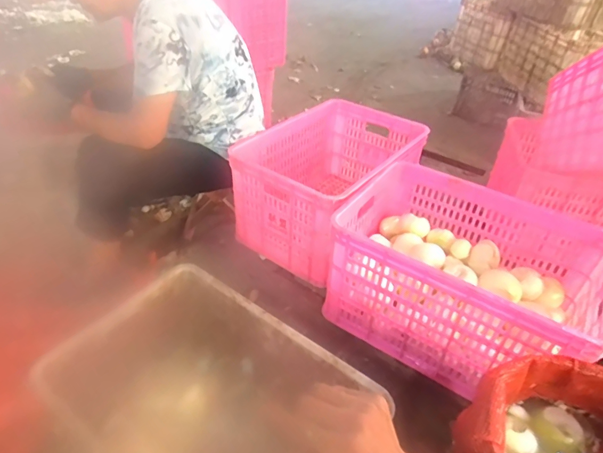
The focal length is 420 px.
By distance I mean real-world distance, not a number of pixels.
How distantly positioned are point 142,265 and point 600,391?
3.194 feet

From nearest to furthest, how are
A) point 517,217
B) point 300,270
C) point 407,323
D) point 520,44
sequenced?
1. point 407,323
2. point 517,217
3. point 300,270
4. point 520,44

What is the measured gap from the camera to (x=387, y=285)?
33.33 inches

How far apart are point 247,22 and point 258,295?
1.150m

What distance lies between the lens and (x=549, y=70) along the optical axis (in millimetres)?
1577

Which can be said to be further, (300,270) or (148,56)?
(300,270)

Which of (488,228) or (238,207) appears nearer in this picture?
(488,228)

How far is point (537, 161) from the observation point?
1.310 m

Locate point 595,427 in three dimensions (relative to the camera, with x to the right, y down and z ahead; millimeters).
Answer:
(476, 325, 692)

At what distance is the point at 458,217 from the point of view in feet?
3.351

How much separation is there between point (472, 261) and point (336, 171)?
24.42 inches

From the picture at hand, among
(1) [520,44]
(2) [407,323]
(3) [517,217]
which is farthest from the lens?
(1) [520,44]

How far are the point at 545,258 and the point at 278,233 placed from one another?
0.645 meters

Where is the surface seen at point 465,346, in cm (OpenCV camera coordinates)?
(31.4, 23.0, 81.1)

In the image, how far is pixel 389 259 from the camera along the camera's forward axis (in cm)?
80.1

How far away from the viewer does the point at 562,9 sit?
1.594 m

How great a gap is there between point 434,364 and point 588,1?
1504mm

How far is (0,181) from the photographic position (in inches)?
46.95

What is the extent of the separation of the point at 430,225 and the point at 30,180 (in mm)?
1126

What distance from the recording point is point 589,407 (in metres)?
0.687

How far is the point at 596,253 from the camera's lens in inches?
35.98

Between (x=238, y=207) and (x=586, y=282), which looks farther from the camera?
(x=238, y=207)

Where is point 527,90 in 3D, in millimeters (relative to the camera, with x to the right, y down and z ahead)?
(938, -567, 1737)
